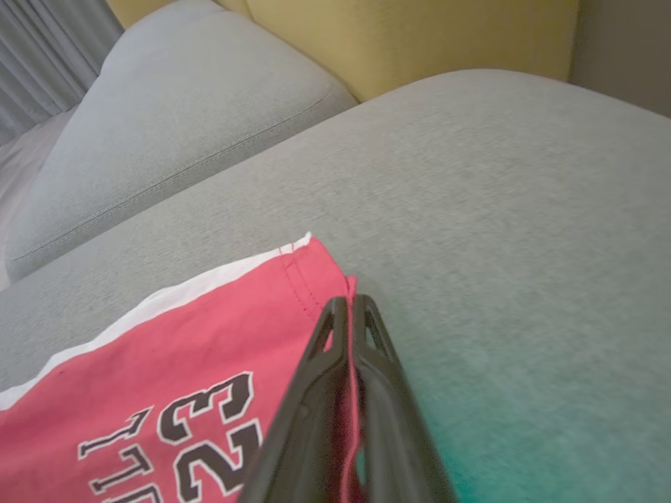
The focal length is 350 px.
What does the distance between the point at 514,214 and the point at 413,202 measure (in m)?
0.055

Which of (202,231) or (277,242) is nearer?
(277,242)

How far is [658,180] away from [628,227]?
4.1 centimetres

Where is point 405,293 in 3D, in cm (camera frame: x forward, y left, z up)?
(15.9, -3.3, -2.0)

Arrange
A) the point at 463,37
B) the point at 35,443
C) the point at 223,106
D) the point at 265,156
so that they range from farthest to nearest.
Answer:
the point at 223,106
the point at 463,37
the point at 265,156
the point at 35,443

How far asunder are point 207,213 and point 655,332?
0.268 meters

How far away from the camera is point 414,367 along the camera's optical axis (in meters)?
0.134

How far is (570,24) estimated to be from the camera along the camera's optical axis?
461 mm

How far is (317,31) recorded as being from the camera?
584 millimetres

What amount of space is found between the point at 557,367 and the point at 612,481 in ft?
0.125

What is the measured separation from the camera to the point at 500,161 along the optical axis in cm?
20.9

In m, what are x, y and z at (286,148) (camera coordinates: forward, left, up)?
(0.318, 0.044, 0.092)

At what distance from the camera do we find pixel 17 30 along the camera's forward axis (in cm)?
260.2

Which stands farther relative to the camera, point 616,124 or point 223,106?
point 223,106

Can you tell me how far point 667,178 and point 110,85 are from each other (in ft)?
3.476

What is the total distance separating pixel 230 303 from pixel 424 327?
3.18 inches

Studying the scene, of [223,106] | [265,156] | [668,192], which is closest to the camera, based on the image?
[668,192]

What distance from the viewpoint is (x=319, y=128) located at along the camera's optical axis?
1.106 ft

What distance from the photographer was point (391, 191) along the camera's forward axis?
215 mm

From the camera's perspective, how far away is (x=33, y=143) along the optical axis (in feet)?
8.290

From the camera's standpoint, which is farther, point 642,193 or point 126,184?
point 126,184

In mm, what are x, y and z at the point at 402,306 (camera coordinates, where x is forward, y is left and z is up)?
(155, -31, -25)

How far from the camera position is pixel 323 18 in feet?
1.755
